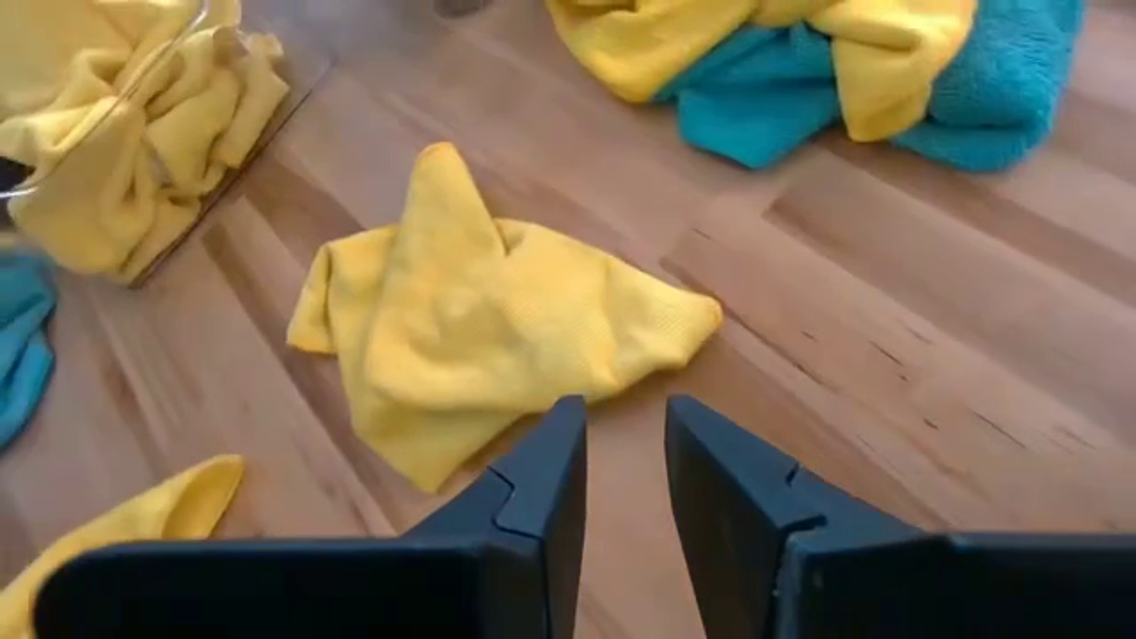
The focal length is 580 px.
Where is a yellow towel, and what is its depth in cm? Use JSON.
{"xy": [480, 318], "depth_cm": 25.3}
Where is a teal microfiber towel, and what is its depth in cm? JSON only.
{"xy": [755, 98], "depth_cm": 27.1}
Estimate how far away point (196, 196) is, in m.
0.39
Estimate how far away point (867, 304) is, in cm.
23.7
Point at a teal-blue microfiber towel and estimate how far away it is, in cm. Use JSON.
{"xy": [25, 274], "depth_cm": 41.9}
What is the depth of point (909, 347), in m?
0.23
